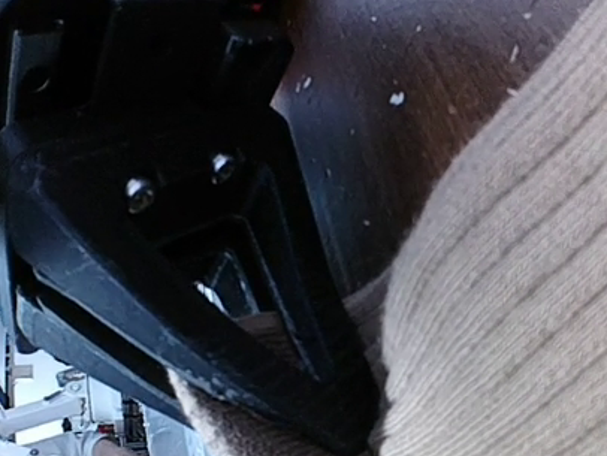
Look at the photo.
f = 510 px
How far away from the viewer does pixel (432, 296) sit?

7.6 centimetres

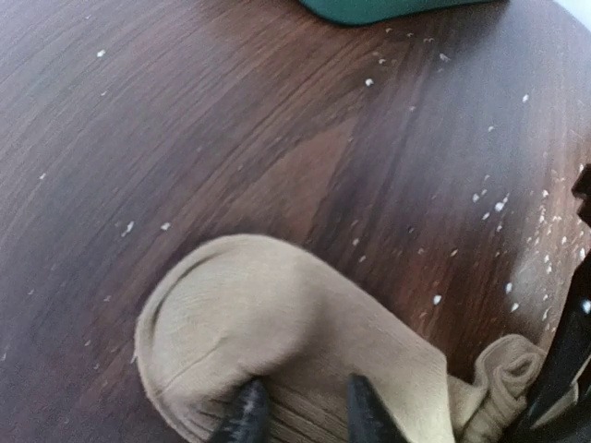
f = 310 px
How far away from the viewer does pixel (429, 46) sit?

16.3 centimetres

